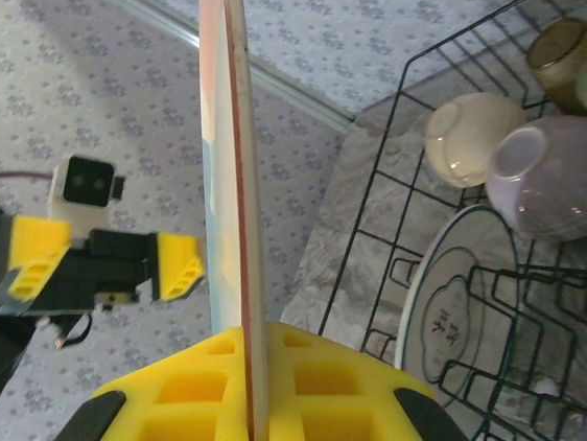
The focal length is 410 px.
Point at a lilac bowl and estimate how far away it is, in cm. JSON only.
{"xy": [540, 175], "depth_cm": 32.5}
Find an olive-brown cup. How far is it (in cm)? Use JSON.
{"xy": [558, 55], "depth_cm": 33.8}
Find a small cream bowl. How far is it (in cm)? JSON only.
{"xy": [467, 141], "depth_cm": 43.9}
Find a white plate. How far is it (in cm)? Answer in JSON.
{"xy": [446, 321], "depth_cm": 32.6}
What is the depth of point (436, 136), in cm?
46.8
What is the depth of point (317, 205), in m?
0.935
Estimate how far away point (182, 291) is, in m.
0.337
